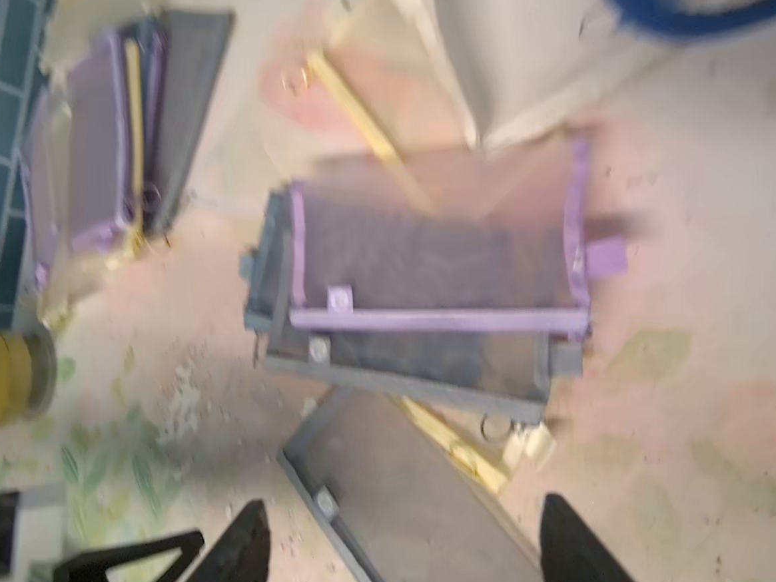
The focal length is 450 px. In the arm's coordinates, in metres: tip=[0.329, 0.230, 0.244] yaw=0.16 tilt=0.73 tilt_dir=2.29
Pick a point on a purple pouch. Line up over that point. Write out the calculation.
Purple pouch: pixel (438, 260)
Going straight down, the gripper lands at: (537, 389)
Gap right in the image ≈ -0.073 m
Gap up in the image ≈ 0.085 m
Image right, in the arm's axes = (cos(yaw), sin(yaw)) = (cos(0.16), sin(0.16)) = (0.987, 0.159)
Image up, in the arm's axes = (-sin(yaw), cos(yaw)) = (-0.159, 0.987)
Move = gap right × image right + gap up × image up = -0.073 × (0.987, 0.159) + 0.085 × (-0.159, 0.987) = (-0.086, 0.072) m
Target = tip + move = (0.329, 0.230) + (-0.086, 0.072) = (0.243, 0.302) m
Distance to move = √((-0.086)² + 0.072²) = 0.112 m
Already lined up (within 0.02 m)? 0.112 ≥ 0.02, so no
